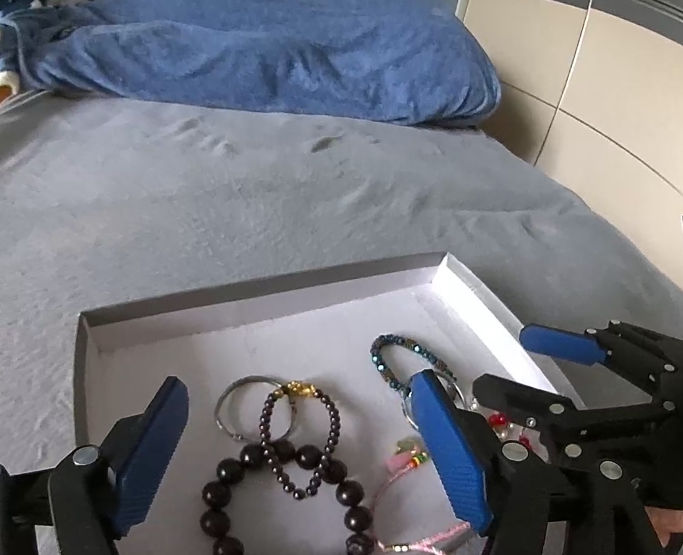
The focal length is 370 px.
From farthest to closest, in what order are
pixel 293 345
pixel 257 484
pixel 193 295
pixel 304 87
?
pixel 304 87
pixel 293 345
pixel 193 295
pixel 257 484

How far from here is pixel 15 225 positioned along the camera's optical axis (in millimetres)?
255

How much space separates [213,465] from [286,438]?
0.141 feet

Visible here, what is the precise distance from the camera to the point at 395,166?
0.57m

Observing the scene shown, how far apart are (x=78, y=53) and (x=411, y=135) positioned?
0.78 m

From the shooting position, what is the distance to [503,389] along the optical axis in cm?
15.9

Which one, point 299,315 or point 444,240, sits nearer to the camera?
point 299,315

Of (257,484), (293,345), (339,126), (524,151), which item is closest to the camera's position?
(257,484)

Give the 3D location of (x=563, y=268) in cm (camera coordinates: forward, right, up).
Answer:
(44.5, 31.0, 1.4)

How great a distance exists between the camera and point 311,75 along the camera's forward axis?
0.78 m

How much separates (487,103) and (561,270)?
2.149 feet

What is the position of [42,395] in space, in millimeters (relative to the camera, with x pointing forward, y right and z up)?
(156, -175, -70)

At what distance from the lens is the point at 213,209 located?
355 millimetres

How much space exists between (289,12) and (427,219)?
793mm

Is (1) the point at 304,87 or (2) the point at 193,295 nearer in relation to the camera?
(2) the point at 193,295

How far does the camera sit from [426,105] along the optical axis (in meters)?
0.85

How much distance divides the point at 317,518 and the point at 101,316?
0.16m

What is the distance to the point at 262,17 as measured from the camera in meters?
0.80

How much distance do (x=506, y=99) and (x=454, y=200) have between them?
4.359 feet

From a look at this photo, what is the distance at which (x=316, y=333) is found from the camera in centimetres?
25.2

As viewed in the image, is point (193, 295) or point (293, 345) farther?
point (293, 345)

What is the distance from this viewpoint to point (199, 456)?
16.5 centimetres

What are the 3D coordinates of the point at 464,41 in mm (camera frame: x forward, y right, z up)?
(857, 371, 673)
